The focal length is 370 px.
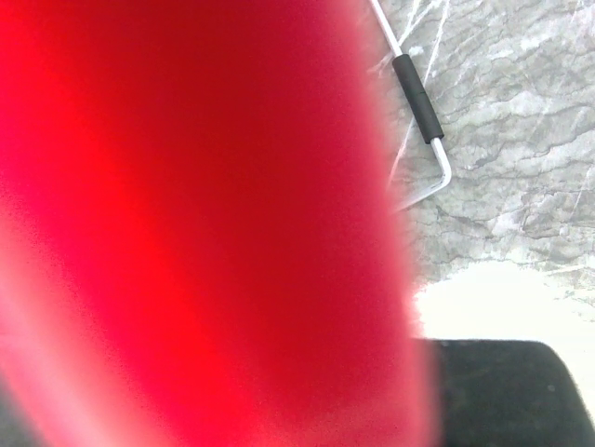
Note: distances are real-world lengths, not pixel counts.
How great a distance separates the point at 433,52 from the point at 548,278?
0.129 meters

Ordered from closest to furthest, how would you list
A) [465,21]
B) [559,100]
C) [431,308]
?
[559,100]
[465,21]
[431,308]

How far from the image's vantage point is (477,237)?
7.41 inches

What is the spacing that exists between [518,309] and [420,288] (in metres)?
0.052

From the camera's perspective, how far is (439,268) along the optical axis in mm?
205

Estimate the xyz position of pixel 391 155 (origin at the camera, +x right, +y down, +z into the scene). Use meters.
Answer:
(0.052, -0.040, 0.221)

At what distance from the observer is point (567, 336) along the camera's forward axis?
163 mm

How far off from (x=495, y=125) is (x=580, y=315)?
0.310 ft

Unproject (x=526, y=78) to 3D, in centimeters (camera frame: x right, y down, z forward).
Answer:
(10.2, -6.6, 16.7)

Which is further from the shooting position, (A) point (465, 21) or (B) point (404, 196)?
(B) point (404, 196)

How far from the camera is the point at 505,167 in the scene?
6.93 inches

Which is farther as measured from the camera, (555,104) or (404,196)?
(404,196)

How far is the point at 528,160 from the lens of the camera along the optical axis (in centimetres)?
16.9

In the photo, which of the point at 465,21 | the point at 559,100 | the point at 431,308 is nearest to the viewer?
the point at 559,100

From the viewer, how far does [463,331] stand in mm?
198

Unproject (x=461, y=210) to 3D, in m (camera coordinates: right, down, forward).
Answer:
(0.083, -0.006, 0.193)

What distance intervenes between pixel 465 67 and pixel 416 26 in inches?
1.56

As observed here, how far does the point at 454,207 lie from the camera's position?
0.196 meters

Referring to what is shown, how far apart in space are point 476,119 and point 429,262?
0.264 ft

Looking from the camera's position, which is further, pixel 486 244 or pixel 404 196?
pixel 404 196

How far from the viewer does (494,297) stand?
18.5 cm

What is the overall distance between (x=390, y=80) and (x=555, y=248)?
0.126 meters

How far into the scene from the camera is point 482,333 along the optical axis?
0.190m
